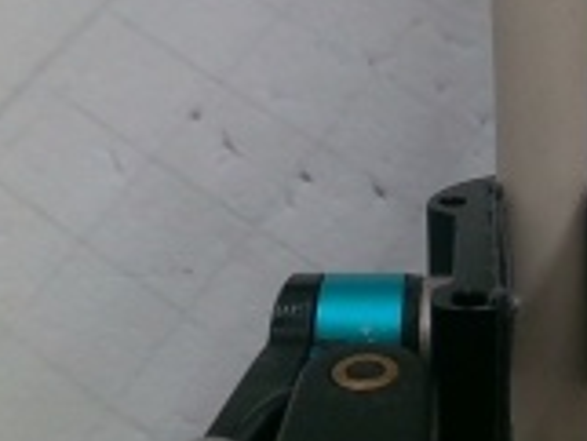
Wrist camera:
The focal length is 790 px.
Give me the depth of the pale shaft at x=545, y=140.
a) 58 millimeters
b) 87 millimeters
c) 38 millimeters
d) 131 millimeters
b)
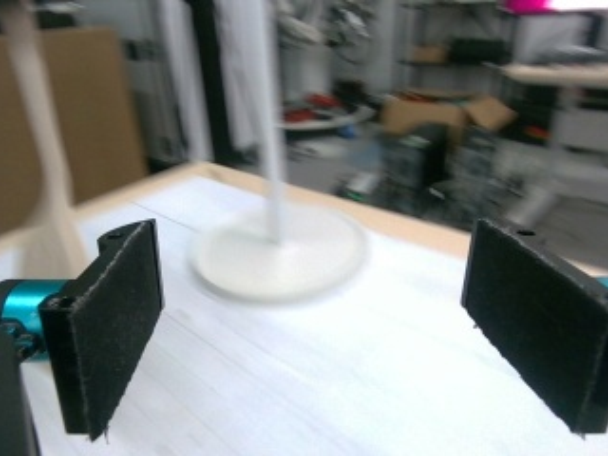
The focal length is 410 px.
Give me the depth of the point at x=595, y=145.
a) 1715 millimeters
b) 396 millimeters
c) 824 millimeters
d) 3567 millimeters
a)
